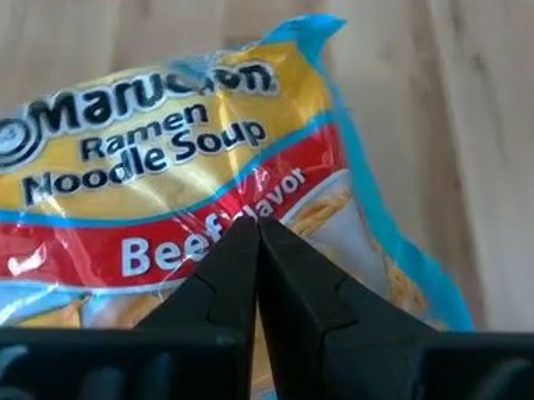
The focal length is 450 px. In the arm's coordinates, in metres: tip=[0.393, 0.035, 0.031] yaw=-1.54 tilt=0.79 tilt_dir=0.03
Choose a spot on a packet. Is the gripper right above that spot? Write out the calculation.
Packet: pixel (74, 194)
Spot straight below the gripper: (251, 273)
Gap right in the picture ≈ -0.048 m
Gap up in the picture ≈ 0.013 m
Picture right, in the arm's axes = (cos(yaw), sin(yaw)) = (cos(-1.54), sin(-1.54)) = (0.031, -1.000)
Picture up, in the arm's axes = (-sin(yaw), cos(yaw)) = (1.000, 0.031)
Move = gap right * picture right + gap up * picture up = -0.048 * (0.031, -1.000) + 0.013 * (1.000, 0.031) = (0.012, 0.048) m
New position = tip + move = (0.393, 0.035) + (0.012, 0.048) = (0.405, 0.083) m
Length of the move = sqrt(0.012^2 + 0.048^2) = 0.049 m
Lined up (within 0.02 m)? 0.049 >= 0.02, so no
